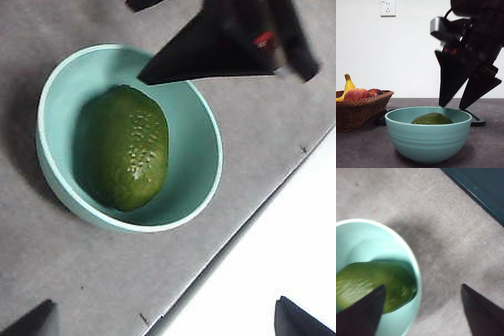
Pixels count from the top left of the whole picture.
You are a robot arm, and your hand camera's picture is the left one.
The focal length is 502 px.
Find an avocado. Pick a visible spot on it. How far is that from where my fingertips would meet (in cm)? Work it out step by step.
Where the fingertips would meet: pixel (171, 312), depth ≈ 12.3 cm
Avocado: pixel (124, 145), depth ≈ 30.3 cm
Forward = object depth - fingertip depth = 30.3 - 12.3 = 18.0 cm
Right of the fingertips ≈ -2.7 cm
Down from the fingertips ≈ -5.7 cm
Distance = √(forward² + right² + down²) = √(18.0² + (-2.7)² + (-5.7)²) = 19.1 cm
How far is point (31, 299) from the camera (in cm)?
29.5
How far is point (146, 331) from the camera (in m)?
0.323
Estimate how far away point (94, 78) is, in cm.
32.7
